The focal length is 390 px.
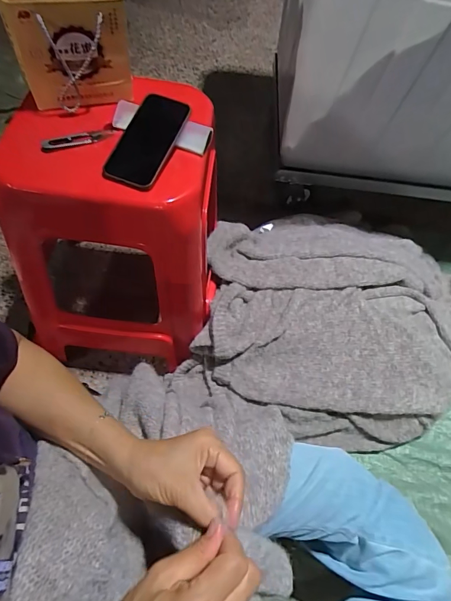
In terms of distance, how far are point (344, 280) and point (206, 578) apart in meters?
0.67

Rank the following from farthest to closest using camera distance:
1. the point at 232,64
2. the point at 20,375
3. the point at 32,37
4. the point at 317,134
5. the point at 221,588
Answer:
the point at 232,64, the point at 317,134, the point at 32,37, the point at 20,375, the point at 221,588

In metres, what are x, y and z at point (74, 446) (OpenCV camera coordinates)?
(-0.150, 0.146, 0.390)

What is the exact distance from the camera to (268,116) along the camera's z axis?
3.916 feet

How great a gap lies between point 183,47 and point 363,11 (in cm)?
103.9

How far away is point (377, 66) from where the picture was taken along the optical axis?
782mm

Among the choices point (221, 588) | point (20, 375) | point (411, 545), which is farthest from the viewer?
point (411, 545)

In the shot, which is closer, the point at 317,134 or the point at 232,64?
the point at 317,134

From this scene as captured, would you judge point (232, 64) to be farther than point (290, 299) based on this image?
Yes

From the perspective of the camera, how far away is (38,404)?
39.6cm

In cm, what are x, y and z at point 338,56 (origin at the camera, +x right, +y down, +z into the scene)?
(22.3, -48.1, 77.1)

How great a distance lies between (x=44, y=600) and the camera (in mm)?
323

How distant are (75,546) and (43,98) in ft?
1.91

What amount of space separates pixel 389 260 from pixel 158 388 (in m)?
0.61

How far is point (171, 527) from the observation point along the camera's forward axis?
35.2 cm

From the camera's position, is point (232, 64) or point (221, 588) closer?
point (221, 588)

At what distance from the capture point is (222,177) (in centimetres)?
133.0

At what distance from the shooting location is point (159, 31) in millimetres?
1498

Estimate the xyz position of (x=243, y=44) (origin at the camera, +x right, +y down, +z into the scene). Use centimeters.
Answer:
(7.2, -102.1, 155.8)

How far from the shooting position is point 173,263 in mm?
612

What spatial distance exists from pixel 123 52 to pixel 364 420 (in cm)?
78.9

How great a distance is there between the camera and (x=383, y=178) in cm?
105.4

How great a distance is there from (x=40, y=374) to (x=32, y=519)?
0.13 m
